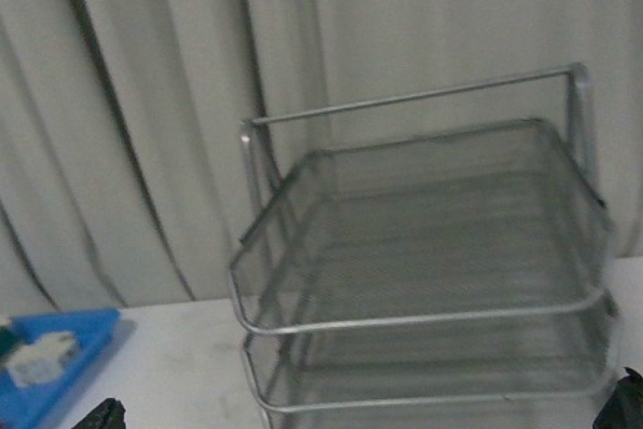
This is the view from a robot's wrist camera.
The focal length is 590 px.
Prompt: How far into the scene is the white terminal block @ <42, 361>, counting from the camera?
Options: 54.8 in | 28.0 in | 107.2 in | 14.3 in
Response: 28.0 in

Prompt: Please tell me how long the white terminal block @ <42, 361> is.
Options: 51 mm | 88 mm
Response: 88 mm

